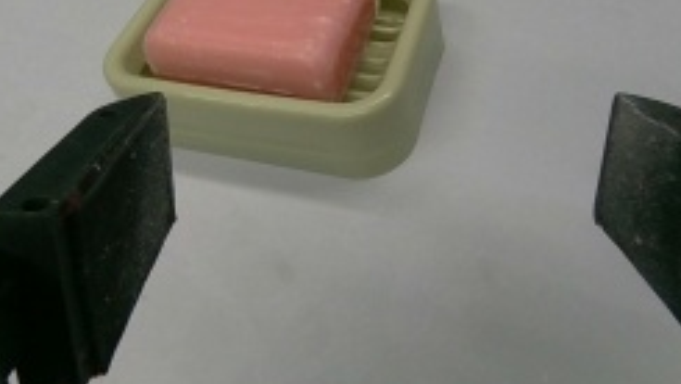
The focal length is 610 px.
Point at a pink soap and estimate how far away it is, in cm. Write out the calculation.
Pixel: (259, 26)
Opposite edges: (160, 11), (364, 38)
Apparent size = √((364 - 160)² + (38 - 11)²) = 206 px
True size ≈ 7.8 cm
Distance = focal length · true size / apparent size = 610 · 7.8 / 206 = 23.1 cm
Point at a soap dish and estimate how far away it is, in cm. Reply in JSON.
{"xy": [346, 137], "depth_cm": 20.4}
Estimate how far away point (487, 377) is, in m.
0.168
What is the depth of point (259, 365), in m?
0.182
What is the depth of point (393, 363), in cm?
17.5
